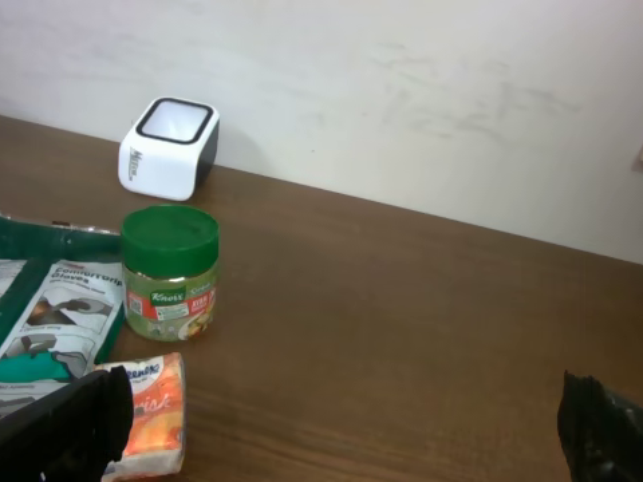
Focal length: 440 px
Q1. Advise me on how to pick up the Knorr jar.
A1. Grip it around the sides of its body and keep it upright, rather than lifting it by the lid alone.

Q2. Next, the distance between the surface at (547, 336) and the orange sachet seen at (150, 400). Use inches. Tell me briefly.
A2. 14.4 inches or so.

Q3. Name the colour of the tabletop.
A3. Brown

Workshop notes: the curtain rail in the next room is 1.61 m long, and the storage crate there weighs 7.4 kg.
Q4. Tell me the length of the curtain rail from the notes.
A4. The curtain rail is 1.61 m long.

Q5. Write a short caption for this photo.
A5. Assorted household items on a table by a wall

Q6. camera to the surface at (547, 336) distance pls
Use inches. Tell me briefly.
A6. It's about 16.7 inches away.

